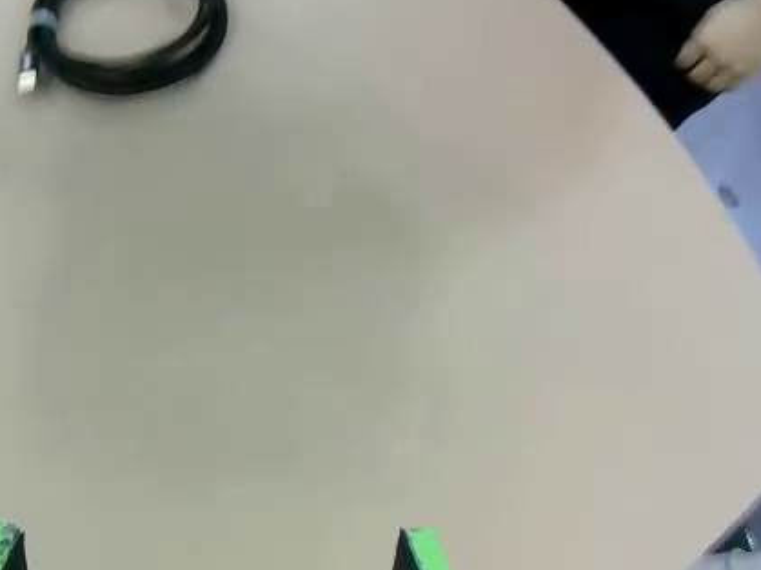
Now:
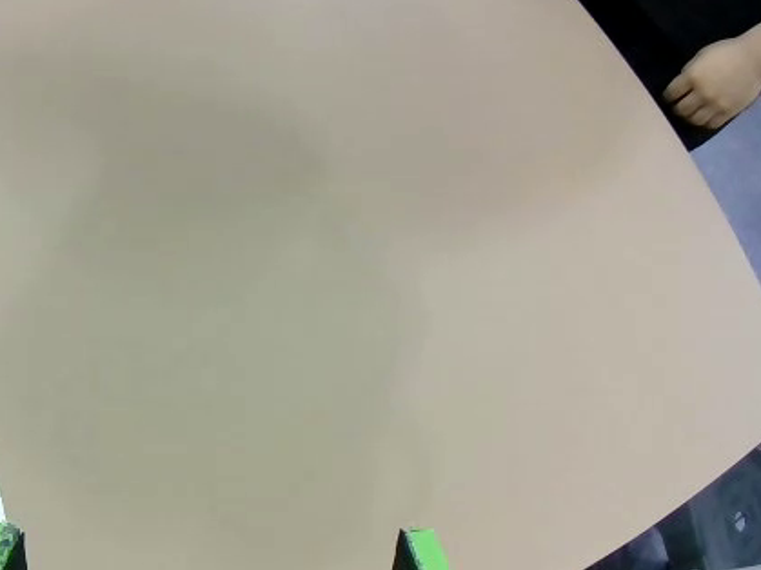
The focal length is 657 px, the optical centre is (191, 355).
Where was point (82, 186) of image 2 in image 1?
[28, 326]
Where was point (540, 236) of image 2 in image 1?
[527, 287]
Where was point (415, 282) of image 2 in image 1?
[389, 373]
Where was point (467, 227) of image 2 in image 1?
[444, 295]
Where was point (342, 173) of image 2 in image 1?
[299, 260]
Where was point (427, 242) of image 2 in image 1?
[400, 323]
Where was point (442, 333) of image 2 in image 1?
[423, 425]
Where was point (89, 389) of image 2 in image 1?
[64, 545]
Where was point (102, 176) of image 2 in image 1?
[47, 312]
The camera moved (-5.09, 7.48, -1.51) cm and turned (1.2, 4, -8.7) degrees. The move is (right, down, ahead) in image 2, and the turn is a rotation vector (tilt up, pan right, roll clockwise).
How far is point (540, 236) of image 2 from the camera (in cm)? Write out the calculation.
Match in image 1: (527, 287)
Lens distortion: too large to triangulate
Depth by eye ≈ 39.2 cm
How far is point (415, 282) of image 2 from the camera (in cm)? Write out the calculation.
Match in image 1: (389, 373)
Lens distortion: too large to triangulate
Depth by eye ≈ 37.1 cm
